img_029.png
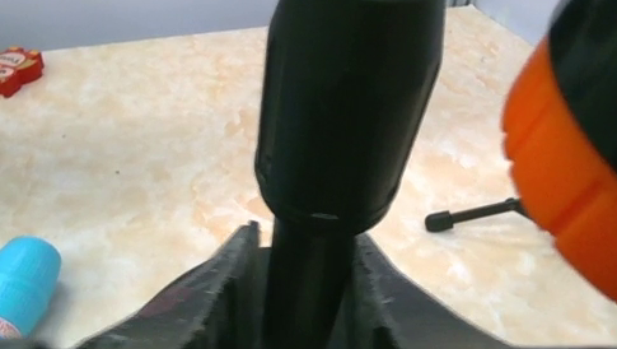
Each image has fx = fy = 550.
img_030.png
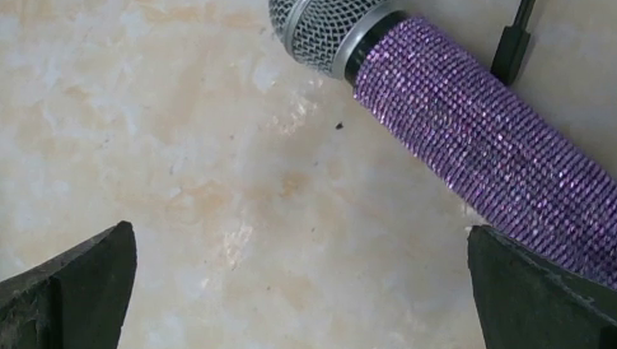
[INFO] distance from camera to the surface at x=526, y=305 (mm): 108
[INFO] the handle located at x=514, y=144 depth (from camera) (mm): 180
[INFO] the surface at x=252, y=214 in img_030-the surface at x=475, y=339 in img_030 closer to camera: surface at x=475, y=339 in img_030
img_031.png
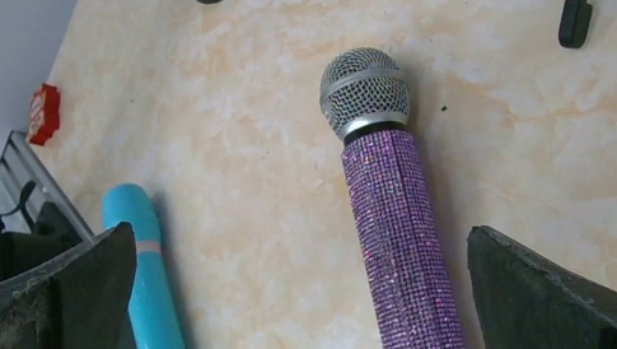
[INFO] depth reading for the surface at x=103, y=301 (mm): 126
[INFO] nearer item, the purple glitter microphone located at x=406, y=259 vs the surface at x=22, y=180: purple glitter microphone located at x=406, y=259
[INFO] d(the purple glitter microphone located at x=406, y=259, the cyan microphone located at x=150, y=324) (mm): 226
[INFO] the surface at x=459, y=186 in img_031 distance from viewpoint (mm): 289
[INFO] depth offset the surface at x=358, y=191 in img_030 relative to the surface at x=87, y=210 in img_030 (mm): -72
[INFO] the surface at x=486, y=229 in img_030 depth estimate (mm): 137
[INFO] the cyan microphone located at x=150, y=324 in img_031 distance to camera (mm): 405
